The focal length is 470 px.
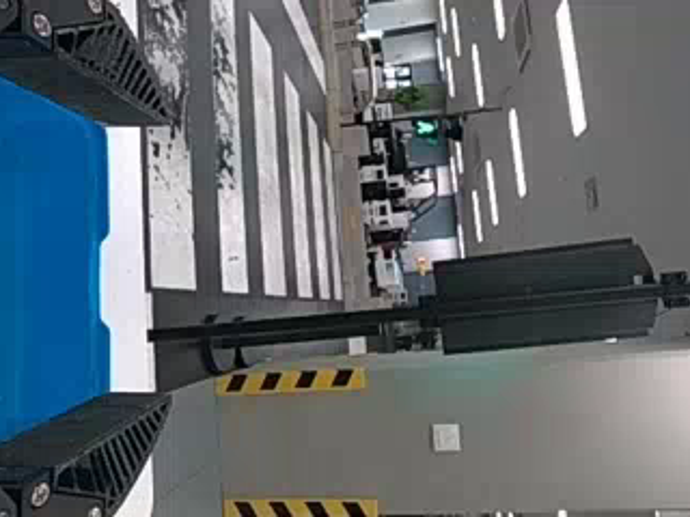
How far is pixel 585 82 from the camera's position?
393.6cm

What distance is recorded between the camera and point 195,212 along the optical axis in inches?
95.28

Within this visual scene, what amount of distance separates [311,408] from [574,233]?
3.164 m

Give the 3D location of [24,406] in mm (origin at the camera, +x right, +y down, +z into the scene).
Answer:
(-279, 129, 402)

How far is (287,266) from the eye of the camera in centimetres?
405.5

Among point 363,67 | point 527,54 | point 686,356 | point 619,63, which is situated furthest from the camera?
point 363,67

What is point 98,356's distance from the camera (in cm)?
41.5

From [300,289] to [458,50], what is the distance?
16.553ft

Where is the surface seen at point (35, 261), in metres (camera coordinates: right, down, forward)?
(-0.282, 0.003, 0.420)

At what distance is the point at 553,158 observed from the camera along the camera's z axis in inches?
186.25

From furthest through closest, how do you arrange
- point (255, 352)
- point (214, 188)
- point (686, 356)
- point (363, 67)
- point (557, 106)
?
point (363, 67)
point (557, 106)
point (255, 352)
point (214, 188)
point (686, 356)

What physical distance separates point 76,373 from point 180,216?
1.961 meters

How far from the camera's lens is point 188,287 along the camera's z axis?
227.4 cm

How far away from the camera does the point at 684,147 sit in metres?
2.768

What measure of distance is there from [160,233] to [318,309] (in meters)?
3.112

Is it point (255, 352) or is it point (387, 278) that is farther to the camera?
point (387, 278)

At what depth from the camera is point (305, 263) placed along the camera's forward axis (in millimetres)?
4646

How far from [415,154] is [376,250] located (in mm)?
1743

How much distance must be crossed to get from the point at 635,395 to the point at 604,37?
2.811 metres

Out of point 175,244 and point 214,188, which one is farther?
point 214,188

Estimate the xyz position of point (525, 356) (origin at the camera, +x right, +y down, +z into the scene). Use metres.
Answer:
(0.890, 0.486, 2.323)

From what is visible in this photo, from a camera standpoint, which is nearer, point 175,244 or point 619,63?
point 175,244

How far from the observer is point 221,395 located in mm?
2454
